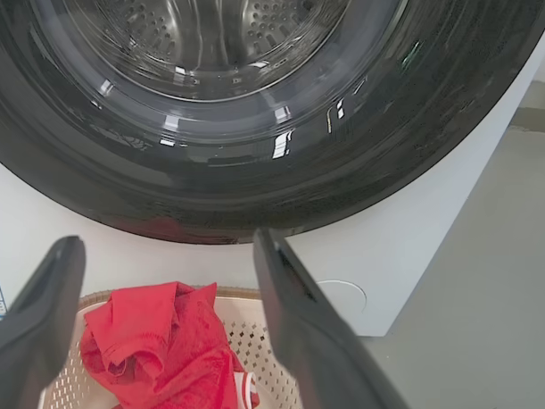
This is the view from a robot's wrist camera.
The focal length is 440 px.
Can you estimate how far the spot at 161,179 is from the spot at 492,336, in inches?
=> Approx. 21.5 in.
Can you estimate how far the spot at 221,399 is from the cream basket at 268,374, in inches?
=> Approx. 5.2 in.
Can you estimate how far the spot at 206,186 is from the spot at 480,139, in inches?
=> Approx. 10.3 in.
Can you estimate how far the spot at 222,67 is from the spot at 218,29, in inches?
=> Approx. 1.3 in.
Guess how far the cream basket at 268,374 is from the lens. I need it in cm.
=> Approx. 51.2 cm.
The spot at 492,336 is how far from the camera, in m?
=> Approx. 0.685 m.
